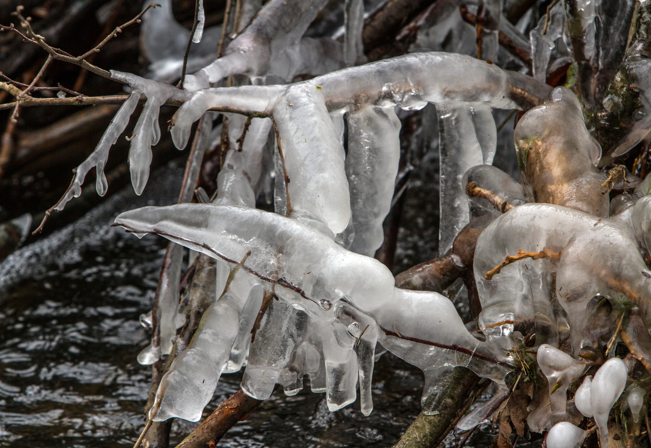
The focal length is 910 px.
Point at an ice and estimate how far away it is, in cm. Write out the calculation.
Pixel: (202, 356)
Opposite edges: (165, 419), (247, 274)
Span in pixels = √((247 − 165)² + (419 − 274)²) = 167 px
Actual span ≈ 14.9 cm
Distance = focal length × actual span ÷ span in pixels = 910 × 14.9 ÷ 167 = 81.2 cm
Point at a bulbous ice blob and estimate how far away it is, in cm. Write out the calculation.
Pixel: (561, 155)
Opposite edges: (541, 105), (587, 213)
Span in pixels = √((587 − 541)² + (213 − 105)²) = 117 px
Actual span ≈ 11.4 cm
Distance = focal length × actual span ÷ span in pixels = 910 × 11.4 ÷ 117 = 88.7 cm
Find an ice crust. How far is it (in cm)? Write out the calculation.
Pixel: (308, 305)
Opposite edges: (116, 220), (513, 367)
Span in pixels = √((513 − 116)² + (367 − 220)²) = 423 px
Actual span ≈ 38.2 cm
Distance = focal length × actual span ÷ span in pixels = 910 × 38.2 ÷ 423 = 82.2 cm
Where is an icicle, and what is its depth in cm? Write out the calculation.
Pixel: (458, 158)
Opposite edges: (443, 254), (473, 106)
Span in pixels = √((473 − 443)² + (254 − 106)²) = 151 px
Actual span ≈ 17.1 cm
Distance = focal length × actual span ÷ span in pixels = 910 × 17.1 ÷ 151 = 103.1 cm
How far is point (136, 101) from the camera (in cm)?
86.5
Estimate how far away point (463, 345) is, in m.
0.842
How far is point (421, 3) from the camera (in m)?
1.386
